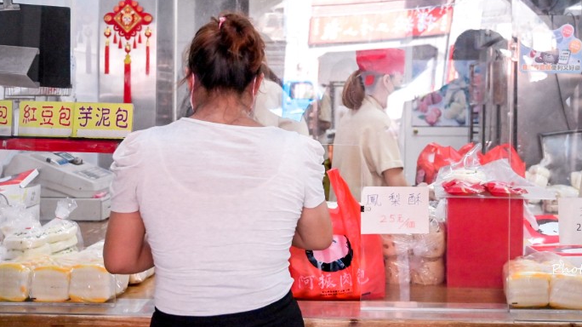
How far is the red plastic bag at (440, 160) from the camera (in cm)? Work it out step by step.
Edges: (416, 183), (459, 149)
True size ~ 18.3 cm
Size in pixels = sqrt((459 - 416)**2 + (183 - 149)**2) = 55 px
Focal length ~ 650 px
Depth = focal length * true size / size in pixels = 650 * 18.3 / 55 = 216.3 cm
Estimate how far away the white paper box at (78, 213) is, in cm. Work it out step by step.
Edges: (40, 209), (110, 208)
True size ~ 25.5 cm
Size in pixels = sqrt((110 - 40)**2 + (209 - 208)**2) = 70 px
Depth = focal length * true size / size in pixels = 650 * 25.5 / 70 = 236.8 cm
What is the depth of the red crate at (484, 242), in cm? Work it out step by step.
Edges: (484, 196), (484, 288)
True size ~ 26.6 cm
Size in pixels = 288 - 196 = 92 px
Depth = focal length * true size / size in pixels = 650 * 26.6 / 92 = 187.9 cm
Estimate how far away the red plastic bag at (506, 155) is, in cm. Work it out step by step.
Edges: (479, 155), (525, 170)
True size ~ 15.2 cm
Size in pixels = sqrt((525 - 479)**2 + (170 - 155)**2) = 48 px
Depth = focal length * true size / size in pixels = 650 * 15.2 / 48 = 205.8 cm
